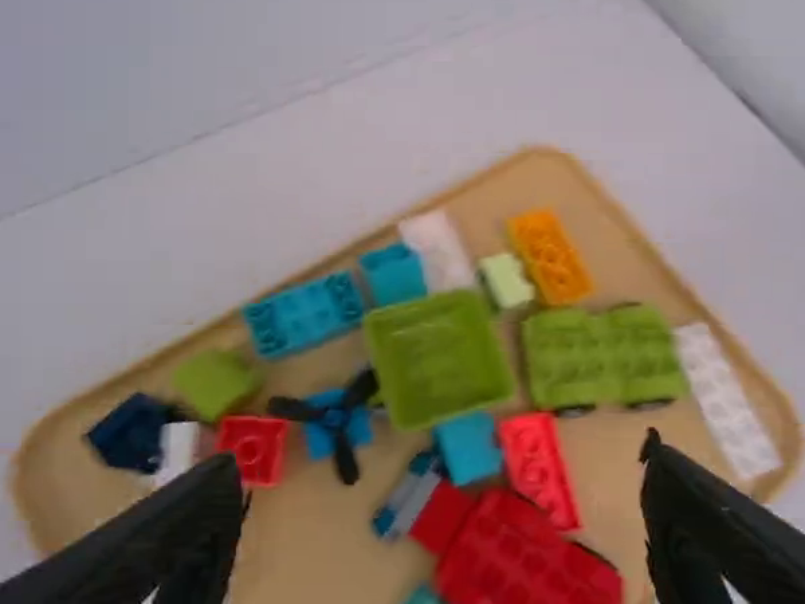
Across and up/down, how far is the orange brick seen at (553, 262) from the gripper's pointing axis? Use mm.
right: 71 mm and down: 60 mm
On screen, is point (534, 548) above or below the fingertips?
below
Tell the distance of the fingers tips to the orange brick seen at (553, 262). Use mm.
~253 mm
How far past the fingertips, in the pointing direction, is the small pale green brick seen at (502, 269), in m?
~0.215 m
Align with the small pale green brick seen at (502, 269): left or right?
right
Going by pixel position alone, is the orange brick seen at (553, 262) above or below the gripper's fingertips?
above
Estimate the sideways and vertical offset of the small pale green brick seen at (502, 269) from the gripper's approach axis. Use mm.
right: 36 mm and down: 55 mm
